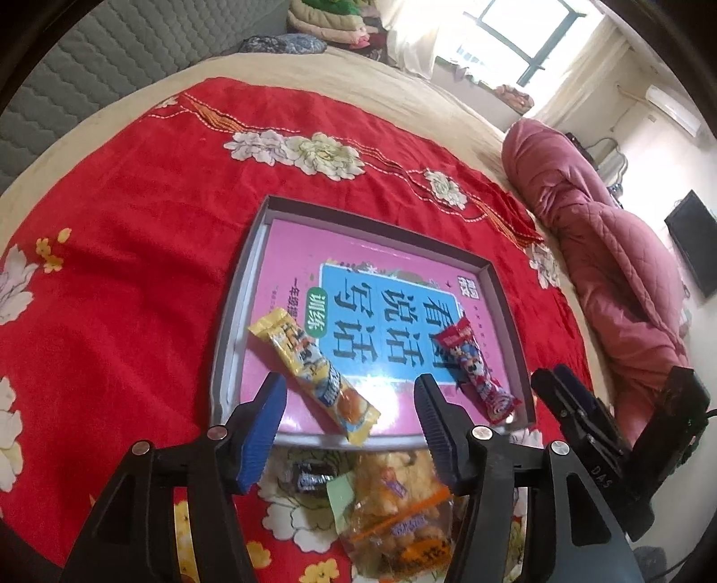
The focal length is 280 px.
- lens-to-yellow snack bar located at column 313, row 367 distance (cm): 19.0
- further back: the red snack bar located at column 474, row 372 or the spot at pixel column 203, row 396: red snack bar located at column 474, row 372
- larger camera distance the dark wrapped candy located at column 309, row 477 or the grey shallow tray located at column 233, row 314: grey shallow tray
